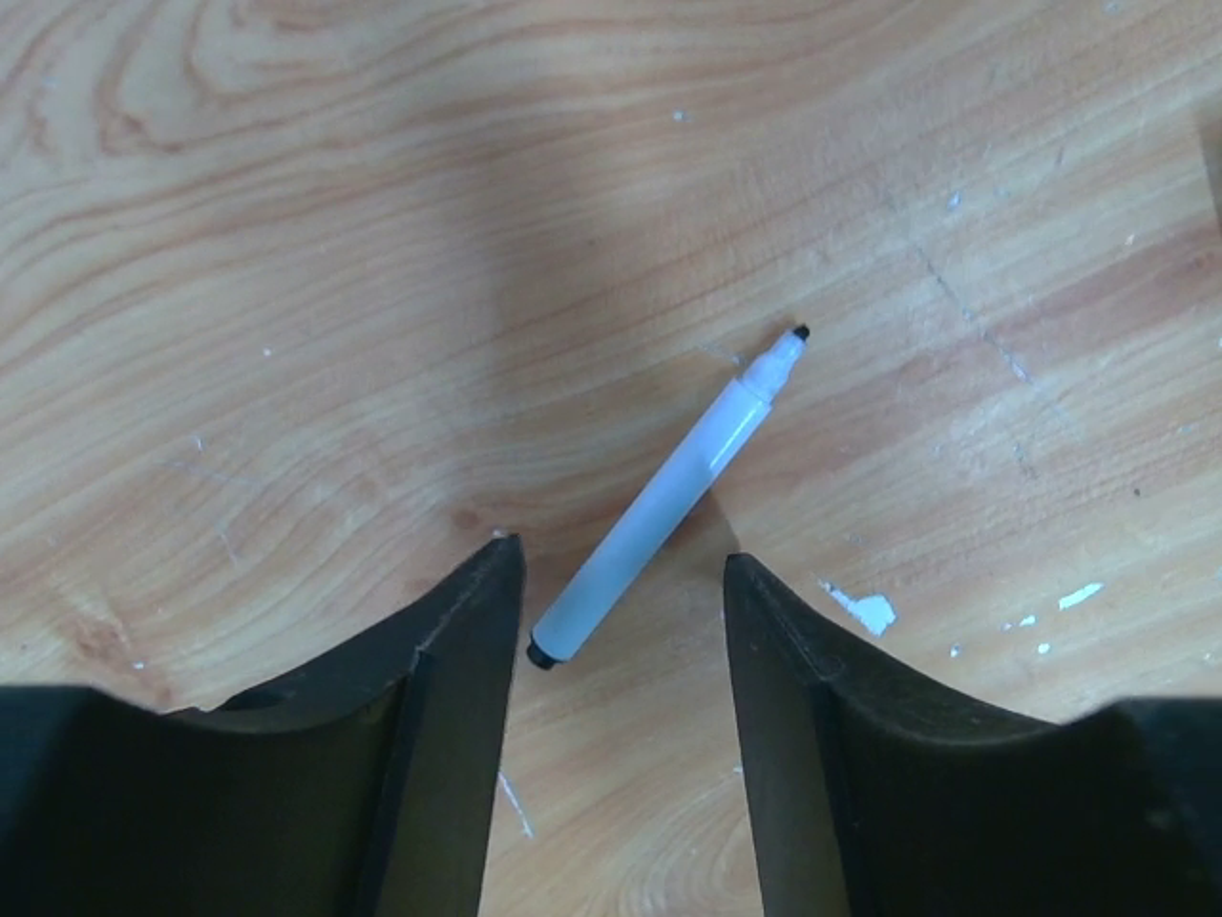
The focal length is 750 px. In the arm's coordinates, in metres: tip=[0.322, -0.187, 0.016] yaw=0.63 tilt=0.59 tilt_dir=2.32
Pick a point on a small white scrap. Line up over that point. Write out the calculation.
Small white scrap: pixel (1089, 591)
Going straight down, the gripper lands at: (619, 558)
Gap right in the image ≈ 0.094 m
Gap up in the image ≈ -0.005 m
Image right, in the arm's axes = (cos(yaw), sin(yaw)) = (cos(0.63), sin(0.63)) = (0.808, 0.589)
Image up, in the arm's axes = (-sin(yaw), cos(yaw)) = (-0.589, 0.808)
Move = gap right · image right + gap up · image up = 0.094 · (0.808, 0.589) + (-0.005) · (-0.589, 0.808) = (0.079, 0.051) m
Goal = tip + move = (0.322, -0.187) + (0.079, 0.051) = (0.401, -0.136) m
Length of the move = √(0.079² + 0.051²) = 0.094 m
Lined up already (within 0.02 m)? 0.094 ≥ 0.02, so no
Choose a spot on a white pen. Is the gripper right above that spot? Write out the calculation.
White pen: pixel (739, 409)
Going straight down, the gripper lands at: (619, 558)
Gap right in the image ≈ 0.022 m
Gap up in the image ≈ 0.032 m
Image right, in the arm's axes = (cos(yaw), sin(yaw)) = (cos(0.63), sin(0.63)) = (0.808, 0.589)
Image up, in the arm's axes = (-sin(yaw), cos(yaw)) = (-0.589, 0.808)
Move = gap right · image right + gap up · image up = 0.022 · (0.808, 0.589) + 0.032 · (-0.589, 0.808) = (-0.001, 0.039) m
Goal = tip + move = (0.322, -0.187) + (-0.001, 0.039) = (0.321, -0.148) m
Length of the move = √((-0.001)² + 0.039²) = 0.039 m
Lined up (within 0.02 m)? 0.039 ≥ 0.02, so no
